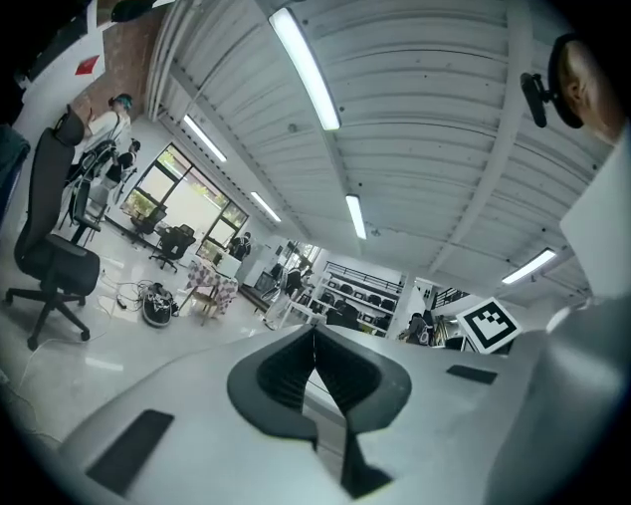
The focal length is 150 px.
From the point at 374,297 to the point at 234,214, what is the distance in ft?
17.643

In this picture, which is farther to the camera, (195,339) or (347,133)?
(347,133)

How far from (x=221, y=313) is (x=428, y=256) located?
4462 millimetres

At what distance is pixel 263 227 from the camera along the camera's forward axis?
570.2cm

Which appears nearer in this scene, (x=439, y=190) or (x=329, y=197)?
(x=439, y=190)

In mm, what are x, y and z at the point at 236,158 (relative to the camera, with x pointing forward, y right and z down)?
(3032, -1913, -2271)

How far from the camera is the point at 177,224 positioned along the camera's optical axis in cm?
352.8

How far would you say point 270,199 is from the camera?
422.8 centimetres

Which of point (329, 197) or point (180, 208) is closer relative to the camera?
point (329, 197)

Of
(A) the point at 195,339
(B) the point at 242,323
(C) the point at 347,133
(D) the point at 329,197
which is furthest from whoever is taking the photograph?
(D) the point at 329,197

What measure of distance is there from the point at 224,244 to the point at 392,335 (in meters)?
5.984

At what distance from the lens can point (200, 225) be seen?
13.686 feet

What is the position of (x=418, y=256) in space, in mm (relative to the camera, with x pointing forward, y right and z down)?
(3403, 2624, 107)

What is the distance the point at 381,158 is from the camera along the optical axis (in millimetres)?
1756

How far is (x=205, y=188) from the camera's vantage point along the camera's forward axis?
3.960 metres

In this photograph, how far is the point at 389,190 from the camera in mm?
2189

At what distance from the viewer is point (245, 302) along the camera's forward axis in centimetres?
415.9

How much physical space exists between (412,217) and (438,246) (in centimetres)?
101.4

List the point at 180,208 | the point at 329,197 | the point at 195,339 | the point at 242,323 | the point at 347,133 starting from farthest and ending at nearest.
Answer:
the point at 180,208
the point at 329,197
the point at 242,323
the point at 347,133
the point at 195,339

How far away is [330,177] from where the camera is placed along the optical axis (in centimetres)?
252.9

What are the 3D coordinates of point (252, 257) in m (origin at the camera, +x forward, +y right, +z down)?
(5.500, -2.423, 0.194)

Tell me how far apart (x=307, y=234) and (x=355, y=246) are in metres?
1.760

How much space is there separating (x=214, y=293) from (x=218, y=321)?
57.4 centimetres
